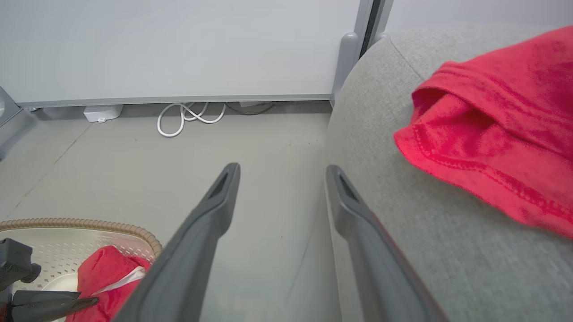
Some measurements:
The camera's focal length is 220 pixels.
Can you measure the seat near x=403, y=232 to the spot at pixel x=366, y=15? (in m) 0.516 m
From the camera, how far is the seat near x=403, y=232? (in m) 0.137 m
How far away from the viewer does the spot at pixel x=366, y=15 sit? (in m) 0.481 m
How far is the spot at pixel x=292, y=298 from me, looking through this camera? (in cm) 35.5 cm
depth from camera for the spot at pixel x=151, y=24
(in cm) 47.0 cm
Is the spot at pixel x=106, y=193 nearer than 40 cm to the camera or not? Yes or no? no
